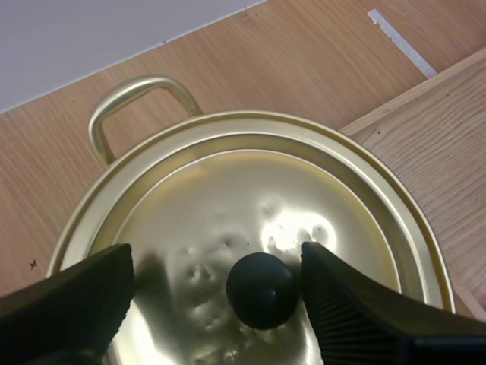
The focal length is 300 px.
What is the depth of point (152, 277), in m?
0.127
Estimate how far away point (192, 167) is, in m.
0.144
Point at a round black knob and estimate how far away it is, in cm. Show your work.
Pixel: (262, 290)
Endpoints: (234, 264), (288, 318)
Span in pixels = sqrt((288 - 234)^2 + (318 - 264)^2) = 76 px
Real span: about 2.7 cm
Distance = focal length * real span / span in pixels = 300 * 2.7 / 76 = 10.7 cm
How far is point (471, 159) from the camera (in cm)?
22.8
